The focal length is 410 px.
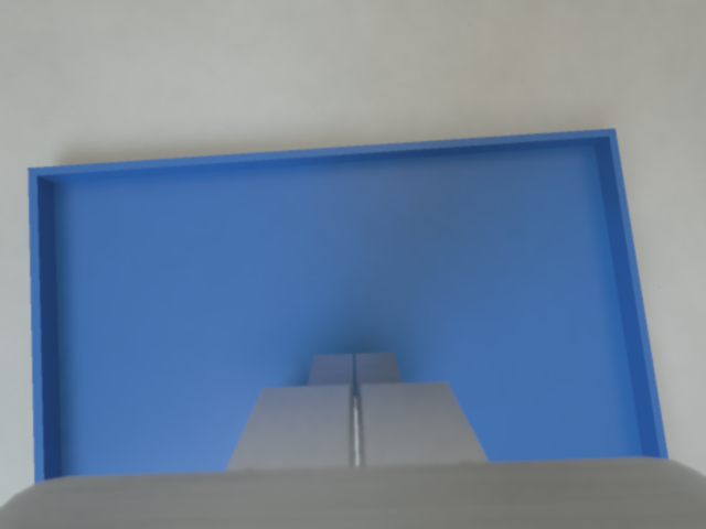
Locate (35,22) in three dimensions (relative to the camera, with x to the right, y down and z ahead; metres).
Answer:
(-0.146, -0.112, 0.190)

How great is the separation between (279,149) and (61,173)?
0.09 metres

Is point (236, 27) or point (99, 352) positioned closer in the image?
point (99, 352)

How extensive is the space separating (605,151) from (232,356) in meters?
0.19

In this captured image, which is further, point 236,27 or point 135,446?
point 236,27

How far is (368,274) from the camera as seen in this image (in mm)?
185

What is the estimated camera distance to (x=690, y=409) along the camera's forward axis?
19.1 cm

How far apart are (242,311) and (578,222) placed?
0.16 m

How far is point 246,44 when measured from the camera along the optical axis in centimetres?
19.5

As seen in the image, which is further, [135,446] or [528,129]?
[528,129]

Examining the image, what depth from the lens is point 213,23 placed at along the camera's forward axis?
0.640 ft

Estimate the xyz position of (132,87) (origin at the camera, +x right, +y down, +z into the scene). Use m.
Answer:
(-0.101, -0.081, 0.189)

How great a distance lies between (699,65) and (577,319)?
0.15 meters

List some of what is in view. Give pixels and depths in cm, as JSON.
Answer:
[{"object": "tray", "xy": [334, 272], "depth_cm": 18.4}]

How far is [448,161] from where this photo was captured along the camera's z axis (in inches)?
7.57

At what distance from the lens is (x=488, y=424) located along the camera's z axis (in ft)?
0.59

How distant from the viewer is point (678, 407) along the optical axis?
0.625ft

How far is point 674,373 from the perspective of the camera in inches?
7.56
